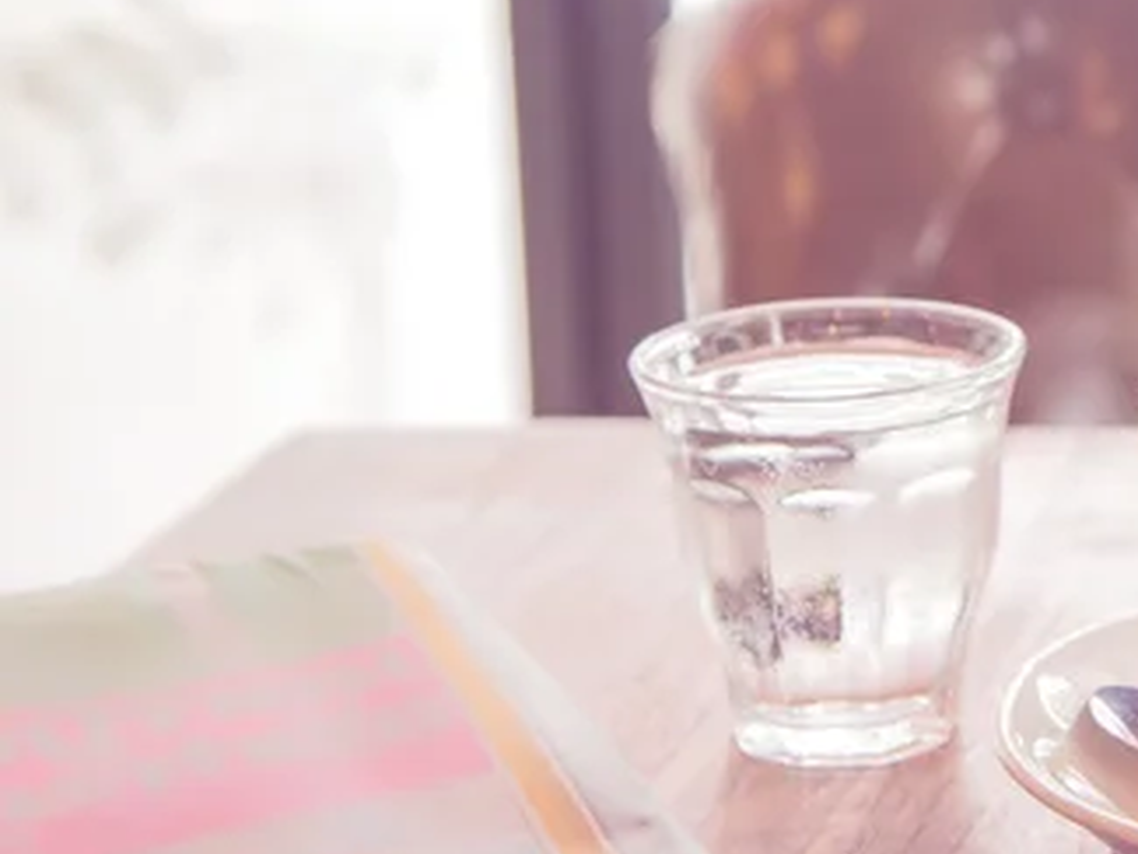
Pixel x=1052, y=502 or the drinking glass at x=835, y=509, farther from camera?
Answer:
Pixel x=1052, y=502
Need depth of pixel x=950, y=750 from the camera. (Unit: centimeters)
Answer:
78.0 centimetres
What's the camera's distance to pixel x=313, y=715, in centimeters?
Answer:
77.5 centimetres
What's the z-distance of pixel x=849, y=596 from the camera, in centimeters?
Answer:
78.9 centimetres
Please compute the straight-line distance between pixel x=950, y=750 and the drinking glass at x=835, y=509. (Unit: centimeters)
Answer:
5.1 centimetres
